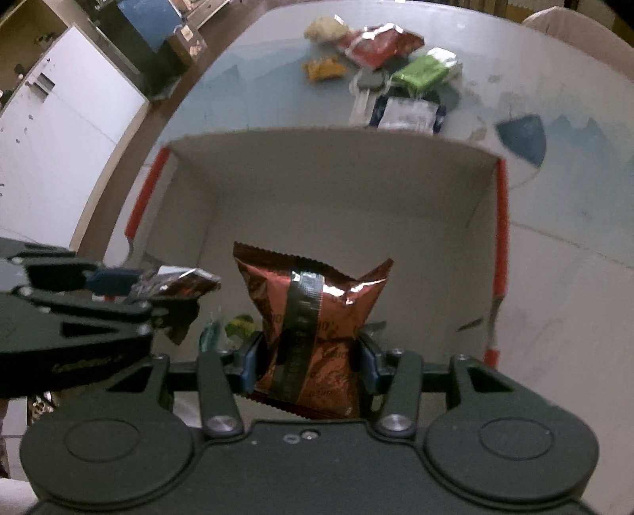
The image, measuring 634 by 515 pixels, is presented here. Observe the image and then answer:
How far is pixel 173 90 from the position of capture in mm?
1718

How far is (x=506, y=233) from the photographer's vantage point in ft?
0.465

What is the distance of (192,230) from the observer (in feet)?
0.972

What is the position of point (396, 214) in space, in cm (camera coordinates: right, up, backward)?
(8.1, 5.2, -27.0)

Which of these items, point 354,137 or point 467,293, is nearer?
point 354,137

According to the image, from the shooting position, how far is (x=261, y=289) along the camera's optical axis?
0.124 m

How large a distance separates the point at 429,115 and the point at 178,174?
272mm

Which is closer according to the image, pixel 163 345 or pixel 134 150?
pixel 163 345

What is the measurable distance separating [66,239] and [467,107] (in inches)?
82.34

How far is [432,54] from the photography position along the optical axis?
0.299m

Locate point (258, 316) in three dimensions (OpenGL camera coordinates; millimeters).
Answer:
(-50, -46, -279)

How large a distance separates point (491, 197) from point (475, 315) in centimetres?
8.0

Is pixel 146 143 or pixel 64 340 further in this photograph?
pixel 146 143

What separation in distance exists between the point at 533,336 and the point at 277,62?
1.659ft

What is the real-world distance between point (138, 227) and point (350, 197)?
7.57 inches

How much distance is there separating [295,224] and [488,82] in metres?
0.336

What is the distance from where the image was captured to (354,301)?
0.123 meters

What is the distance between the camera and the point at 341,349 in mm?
120

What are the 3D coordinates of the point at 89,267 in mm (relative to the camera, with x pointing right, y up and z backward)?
(-137, 1, -145)

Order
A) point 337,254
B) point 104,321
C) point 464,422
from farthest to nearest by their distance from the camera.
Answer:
point 337,254
point 104,321
point 464,422

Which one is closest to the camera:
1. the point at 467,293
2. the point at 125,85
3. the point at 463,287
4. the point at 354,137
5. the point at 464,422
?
the point at 464,422

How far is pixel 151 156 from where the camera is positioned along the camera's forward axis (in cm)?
39.9

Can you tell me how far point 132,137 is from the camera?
5.512 ft
